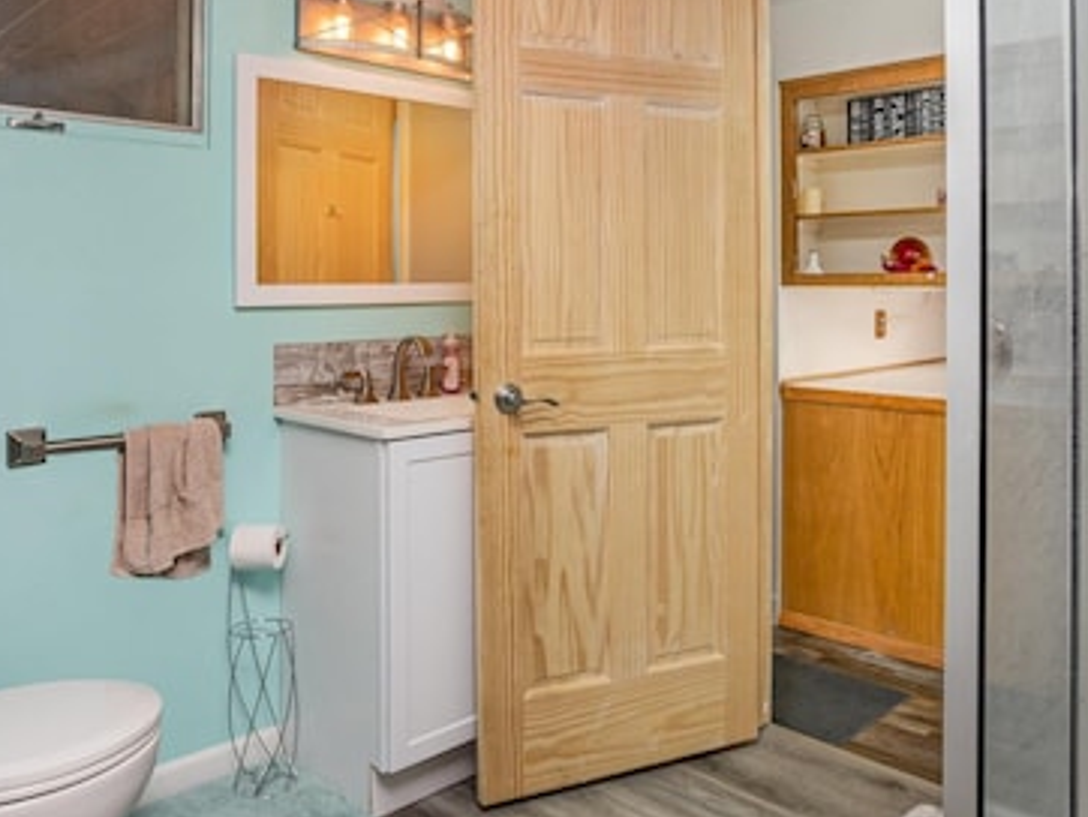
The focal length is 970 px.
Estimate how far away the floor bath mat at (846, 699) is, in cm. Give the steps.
Edge pixels: (773, 658), (901, 702)
Actual span ~ 39.1 cm
Span in pixels = sqrt((901 - 773)**2 + (702 - 658)**2) = 135 px
Depth = focal length * actual span / span in pixels = 970 * 39.1 / 135 = 280.9 cm
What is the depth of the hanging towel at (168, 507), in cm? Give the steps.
Edge pixels: (174, 421), (166, 579)
Actual span ~ 37.3 cm
Span in pixels = sqrt((174 - 166)**2 + (579 - 421)**2) = 158 px
Depth = focal length * actual span / span in pixels = 970 * 37.3 / 158 = 229.0 cm
